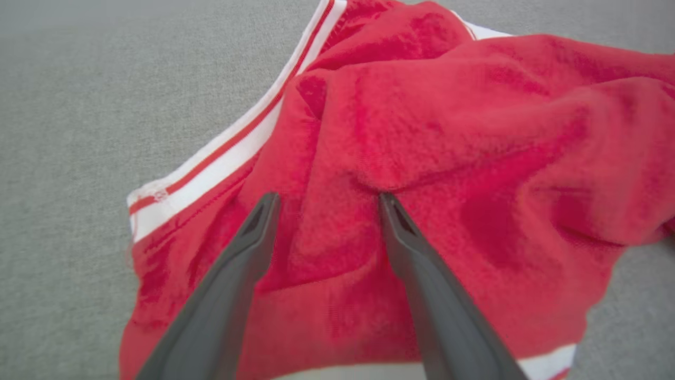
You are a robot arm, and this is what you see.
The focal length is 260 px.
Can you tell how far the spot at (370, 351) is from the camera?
roughly 9.3cm
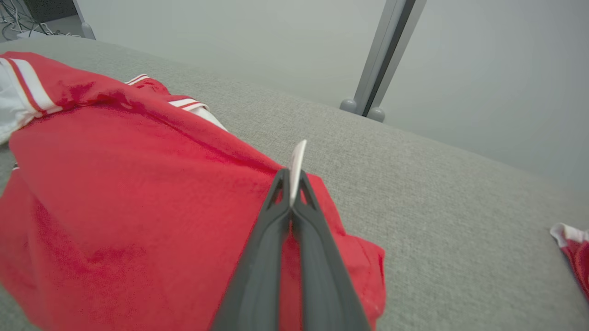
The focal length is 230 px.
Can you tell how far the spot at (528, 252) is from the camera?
roughly 15.3cm
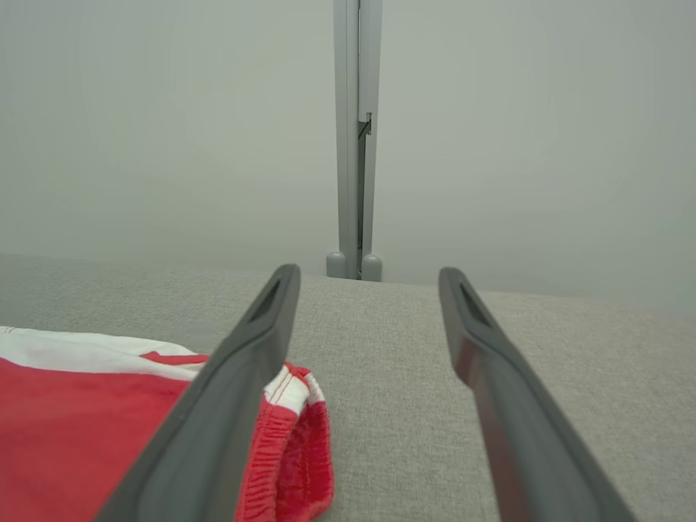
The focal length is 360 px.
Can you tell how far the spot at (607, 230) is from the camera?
roughly 56.8cm
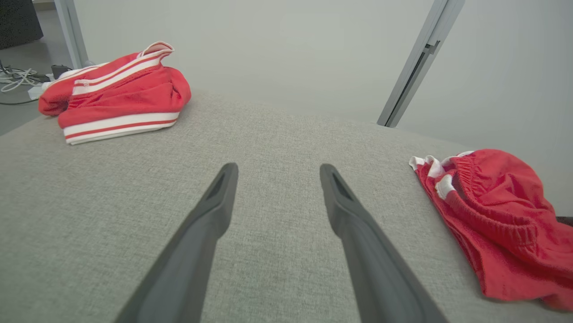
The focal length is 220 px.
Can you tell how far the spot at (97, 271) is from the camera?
roughly 13.5cm
